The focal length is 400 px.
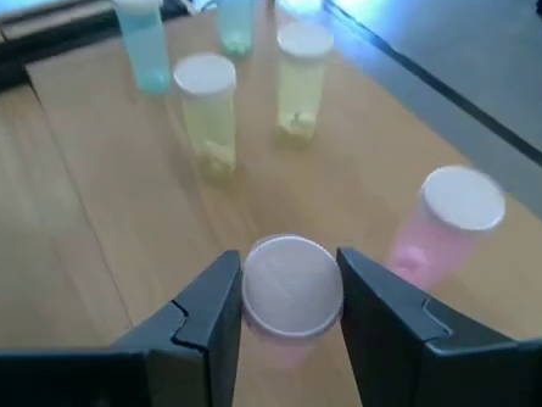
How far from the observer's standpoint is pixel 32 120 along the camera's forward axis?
1.429ft

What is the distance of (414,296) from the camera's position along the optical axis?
0.077 m

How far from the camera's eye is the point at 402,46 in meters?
1.971

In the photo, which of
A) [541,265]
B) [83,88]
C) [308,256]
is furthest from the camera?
[83,88]

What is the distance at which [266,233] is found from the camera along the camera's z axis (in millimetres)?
200

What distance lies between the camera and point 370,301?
79 millimetres

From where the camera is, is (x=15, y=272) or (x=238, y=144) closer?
(x=238, y=144)

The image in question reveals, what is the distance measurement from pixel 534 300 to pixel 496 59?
6.984 feet

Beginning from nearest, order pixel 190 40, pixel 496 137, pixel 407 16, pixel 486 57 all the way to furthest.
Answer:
pixel 190 40, pixel 496 137, pixel 486 57, pixel 407 16

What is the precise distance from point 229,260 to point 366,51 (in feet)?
6.727

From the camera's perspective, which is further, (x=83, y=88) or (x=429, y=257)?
(x=83, y=88)

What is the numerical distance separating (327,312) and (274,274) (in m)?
0.015

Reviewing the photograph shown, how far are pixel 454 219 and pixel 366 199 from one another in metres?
0.087

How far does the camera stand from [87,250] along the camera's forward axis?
34.6cm

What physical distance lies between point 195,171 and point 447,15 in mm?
2408

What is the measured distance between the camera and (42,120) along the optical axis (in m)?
0.436

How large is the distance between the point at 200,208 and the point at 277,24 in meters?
0.185

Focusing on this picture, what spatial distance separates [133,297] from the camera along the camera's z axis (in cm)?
17.2

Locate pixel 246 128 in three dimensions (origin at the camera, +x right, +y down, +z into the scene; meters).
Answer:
(-0.015, -0.046, 0.241)

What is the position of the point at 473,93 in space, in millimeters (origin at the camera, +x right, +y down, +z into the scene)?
(893, -489, 1772)

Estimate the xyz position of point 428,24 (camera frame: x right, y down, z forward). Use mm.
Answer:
(828, -944, 2098)

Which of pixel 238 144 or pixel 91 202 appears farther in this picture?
pixel 238 144

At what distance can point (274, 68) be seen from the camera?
277 mm
